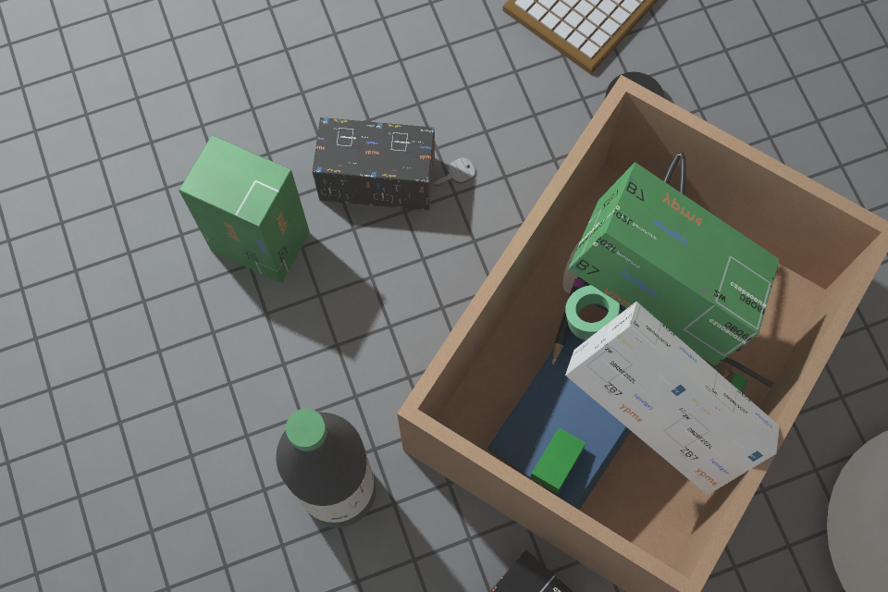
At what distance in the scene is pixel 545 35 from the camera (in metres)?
1.33

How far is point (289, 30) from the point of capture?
4.414 ft

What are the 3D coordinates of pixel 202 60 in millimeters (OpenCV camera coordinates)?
(-277, -270, 1333)

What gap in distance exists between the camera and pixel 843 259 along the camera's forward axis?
1168mm

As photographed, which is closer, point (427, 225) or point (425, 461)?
point (425, 461)

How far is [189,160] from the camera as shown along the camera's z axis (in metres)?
1.29

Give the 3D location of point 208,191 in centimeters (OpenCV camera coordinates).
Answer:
(-22.3, -10.0, 110.3)

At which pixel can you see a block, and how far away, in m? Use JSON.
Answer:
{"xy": [558, 461], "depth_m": 1.097}

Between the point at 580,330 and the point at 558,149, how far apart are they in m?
0.28

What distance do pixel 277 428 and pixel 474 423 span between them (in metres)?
0.20

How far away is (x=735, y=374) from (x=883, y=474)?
184 millimetres

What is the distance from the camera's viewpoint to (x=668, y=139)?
3.814 feet

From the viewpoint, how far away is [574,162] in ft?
3.63

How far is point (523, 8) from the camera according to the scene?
52.59 inches

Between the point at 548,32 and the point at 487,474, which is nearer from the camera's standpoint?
the point at 487,474

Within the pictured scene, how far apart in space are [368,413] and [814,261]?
48.7 cm

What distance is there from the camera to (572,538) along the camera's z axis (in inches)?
41.91
